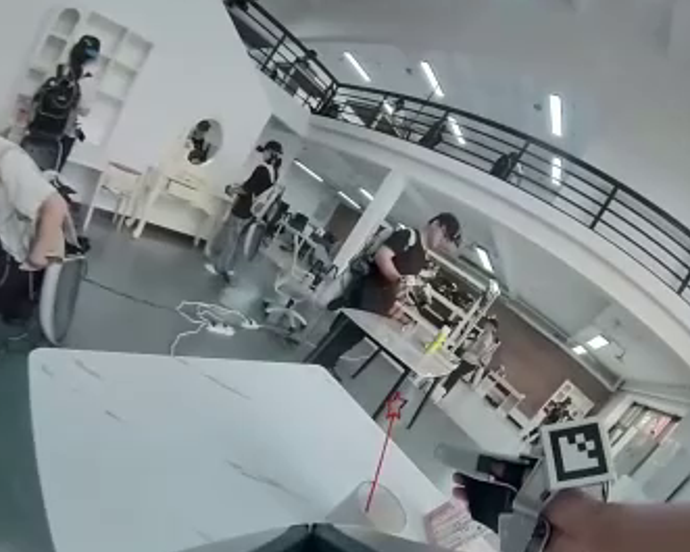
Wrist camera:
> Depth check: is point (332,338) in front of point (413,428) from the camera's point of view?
yes
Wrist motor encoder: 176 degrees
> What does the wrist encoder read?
The wrist motor encoder reads 176 degrees.
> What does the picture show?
A tilted view of a large indoor room with several people, a white marble-patterned table in front, and a railed upper level above.
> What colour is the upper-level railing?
Black
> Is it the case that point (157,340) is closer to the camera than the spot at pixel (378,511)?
no
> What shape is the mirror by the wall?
The mirror is oval.
